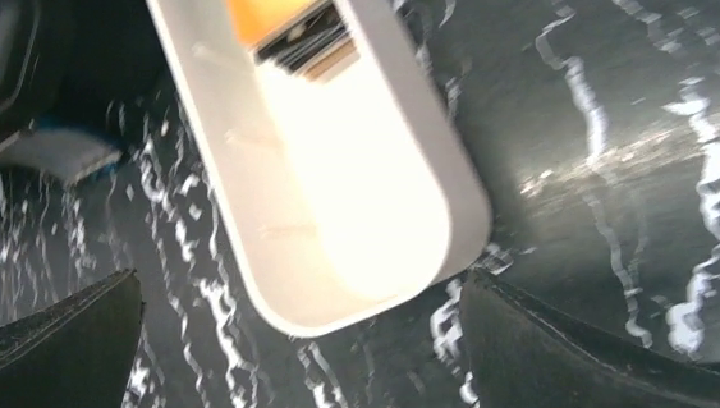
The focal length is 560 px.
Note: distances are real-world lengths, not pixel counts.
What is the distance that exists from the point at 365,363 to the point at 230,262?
0.113 m

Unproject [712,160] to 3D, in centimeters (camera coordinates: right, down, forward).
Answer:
(14.8, -1.8, 24.8)

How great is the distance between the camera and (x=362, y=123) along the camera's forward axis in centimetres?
32.1

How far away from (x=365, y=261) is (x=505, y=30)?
0.143m

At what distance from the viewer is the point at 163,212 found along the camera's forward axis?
15.55 inches

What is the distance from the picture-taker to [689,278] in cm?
25.1

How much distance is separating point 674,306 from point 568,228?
0.177 feet

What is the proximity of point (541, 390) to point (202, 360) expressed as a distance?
1.049 feet

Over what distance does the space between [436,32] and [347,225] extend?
0.117 metres

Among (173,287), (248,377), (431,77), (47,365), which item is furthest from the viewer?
(173,287)

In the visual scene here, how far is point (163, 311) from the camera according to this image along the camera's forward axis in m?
0.395

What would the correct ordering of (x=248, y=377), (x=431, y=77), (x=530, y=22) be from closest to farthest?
(x=530, y=22), (x=431, y=77), (x=248, y=377)

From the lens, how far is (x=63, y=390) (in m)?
0.095

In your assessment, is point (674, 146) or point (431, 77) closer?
point (674, 146)

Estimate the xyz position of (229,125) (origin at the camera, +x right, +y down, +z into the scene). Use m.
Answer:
(-0.072, -0.043, 0.298)

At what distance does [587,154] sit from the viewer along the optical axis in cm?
26.9

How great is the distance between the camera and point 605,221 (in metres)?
0.266

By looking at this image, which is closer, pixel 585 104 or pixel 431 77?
pixel 585 104

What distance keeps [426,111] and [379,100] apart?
0.061m

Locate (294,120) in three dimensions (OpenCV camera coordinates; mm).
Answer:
(-41, -51, 341)

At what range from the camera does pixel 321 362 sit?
0.334 metres

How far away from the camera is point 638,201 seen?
0.854ft

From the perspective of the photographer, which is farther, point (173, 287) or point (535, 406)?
point (173, 287)
